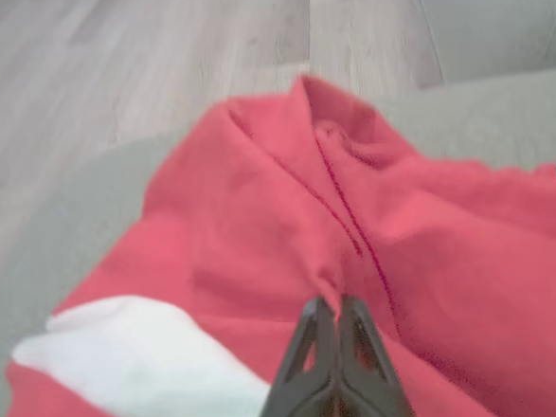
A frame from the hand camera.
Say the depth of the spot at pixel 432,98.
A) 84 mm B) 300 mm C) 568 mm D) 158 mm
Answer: B
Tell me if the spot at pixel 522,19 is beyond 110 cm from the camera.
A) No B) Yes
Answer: A
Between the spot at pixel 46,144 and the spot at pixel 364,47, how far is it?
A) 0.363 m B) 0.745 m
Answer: B
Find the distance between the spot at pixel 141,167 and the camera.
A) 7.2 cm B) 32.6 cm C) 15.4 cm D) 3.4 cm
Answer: B
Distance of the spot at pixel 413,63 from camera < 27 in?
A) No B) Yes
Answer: A
